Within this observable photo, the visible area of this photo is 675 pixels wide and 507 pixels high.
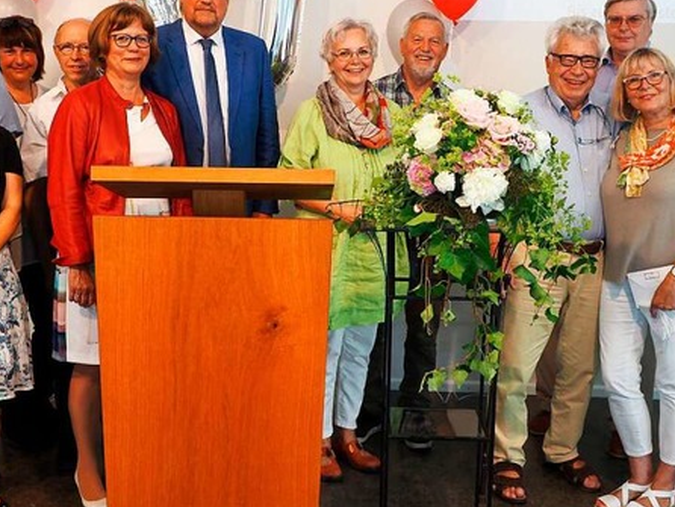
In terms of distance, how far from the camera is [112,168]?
1841 mm

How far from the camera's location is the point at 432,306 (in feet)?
7.73

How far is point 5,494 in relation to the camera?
3.03 meters

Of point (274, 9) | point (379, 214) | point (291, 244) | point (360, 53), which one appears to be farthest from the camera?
point (274, 9)

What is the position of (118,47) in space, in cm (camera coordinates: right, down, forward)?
(-67, -63, 262)

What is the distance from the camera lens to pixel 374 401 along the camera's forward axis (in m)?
3.93

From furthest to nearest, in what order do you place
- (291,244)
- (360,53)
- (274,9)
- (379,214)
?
(274,9), (360,53), (379,214), (291,244)

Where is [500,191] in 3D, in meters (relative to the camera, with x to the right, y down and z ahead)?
(0.39, -0.15, 2.10)

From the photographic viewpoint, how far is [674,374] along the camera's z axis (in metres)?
3.00

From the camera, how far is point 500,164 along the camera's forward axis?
216 centimetres

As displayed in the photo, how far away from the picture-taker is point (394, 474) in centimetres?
336

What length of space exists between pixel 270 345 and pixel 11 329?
3.79ft

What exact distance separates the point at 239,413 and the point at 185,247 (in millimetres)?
413

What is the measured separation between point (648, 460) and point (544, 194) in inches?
53.0

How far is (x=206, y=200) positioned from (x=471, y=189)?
63cm

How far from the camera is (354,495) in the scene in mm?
3125

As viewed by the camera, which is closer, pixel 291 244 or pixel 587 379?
pixel 291 244

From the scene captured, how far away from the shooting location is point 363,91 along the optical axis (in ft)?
10.3

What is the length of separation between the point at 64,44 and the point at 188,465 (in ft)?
6.08

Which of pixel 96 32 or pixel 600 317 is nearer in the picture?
pixel 96 32

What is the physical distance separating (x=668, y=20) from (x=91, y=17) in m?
2.71

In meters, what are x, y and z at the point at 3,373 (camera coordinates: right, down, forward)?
(-1.05, 0.38, 2.72)

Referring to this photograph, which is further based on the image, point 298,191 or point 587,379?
point 587,379
